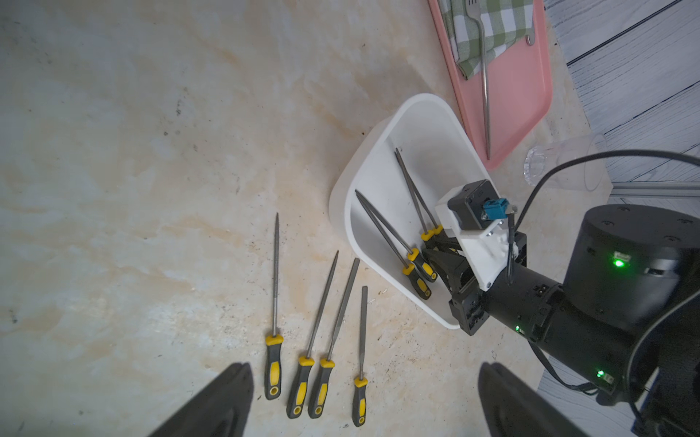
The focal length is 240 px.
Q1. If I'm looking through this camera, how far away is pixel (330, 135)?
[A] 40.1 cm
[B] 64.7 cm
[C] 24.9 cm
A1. C

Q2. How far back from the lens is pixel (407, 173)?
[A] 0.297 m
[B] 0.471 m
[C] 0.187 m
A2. A

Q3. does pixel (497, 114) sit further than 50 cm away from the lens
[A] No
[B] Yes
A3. A

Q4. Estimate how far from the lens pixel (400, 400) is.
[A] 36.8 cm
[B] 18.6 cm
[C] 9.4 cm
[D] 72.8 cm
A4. A

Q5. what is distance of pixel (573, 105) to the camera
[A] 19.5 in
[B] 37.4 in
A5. A

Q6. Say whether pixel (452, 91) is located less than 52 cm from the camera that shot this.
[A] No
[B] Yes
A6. B

